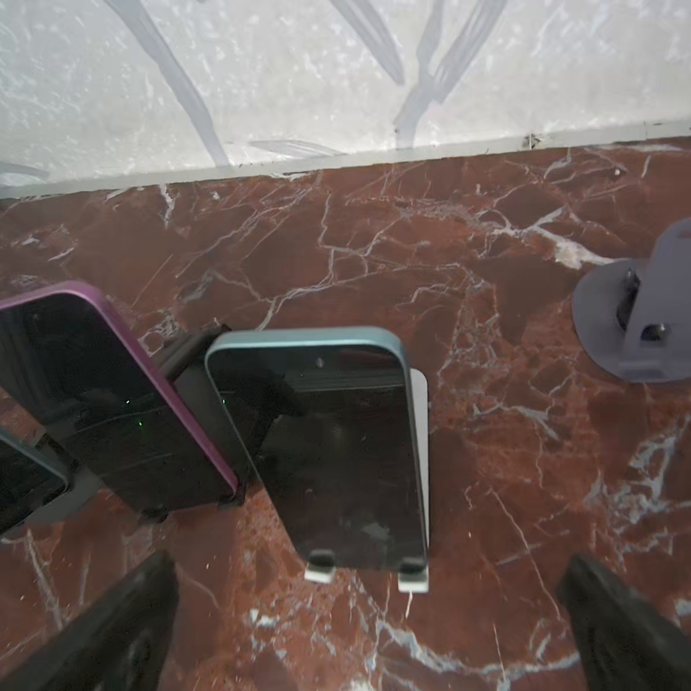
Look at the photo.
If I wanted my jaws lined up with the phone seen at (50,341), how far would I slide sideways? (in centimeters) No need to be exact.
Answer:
Left by 13 centimeters
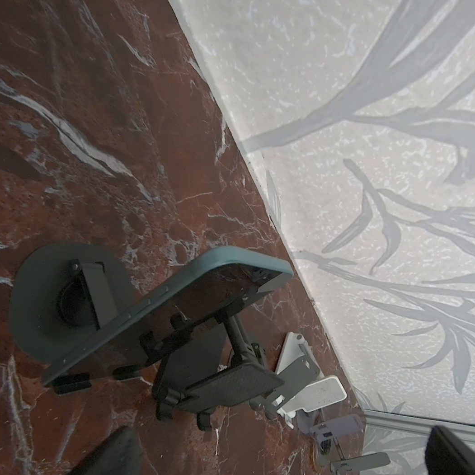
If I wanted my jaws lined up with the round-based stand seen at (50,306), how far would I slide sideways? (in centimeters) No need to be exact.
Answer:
Left by 16 centimeters
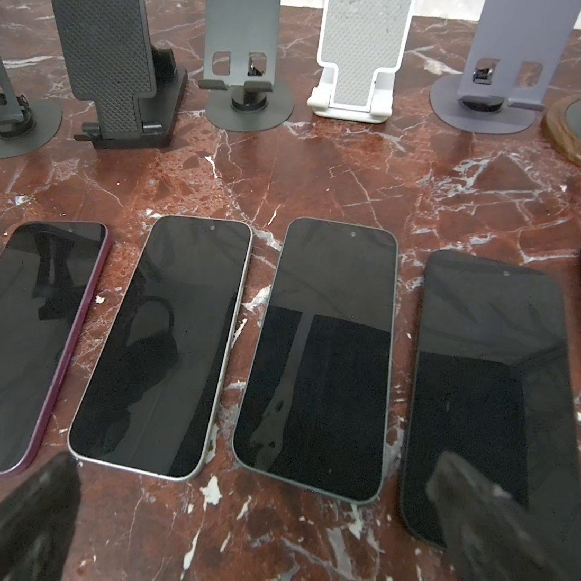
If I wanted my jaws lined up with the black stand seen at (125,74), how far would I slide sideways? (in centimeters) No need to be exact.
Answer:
Left by 9 centimeters
